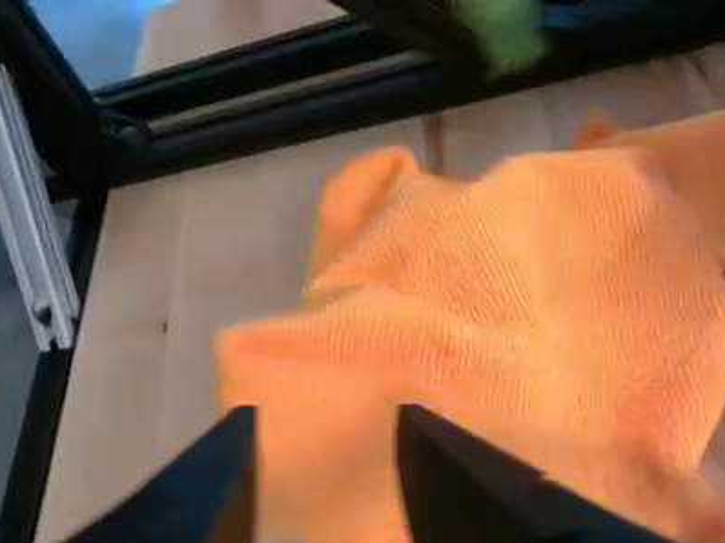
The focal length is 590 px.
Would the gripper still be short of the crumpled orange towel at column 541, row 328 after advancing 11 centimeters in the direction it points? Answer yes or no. No.
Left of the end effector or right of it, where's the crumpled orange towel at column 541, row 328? Right.
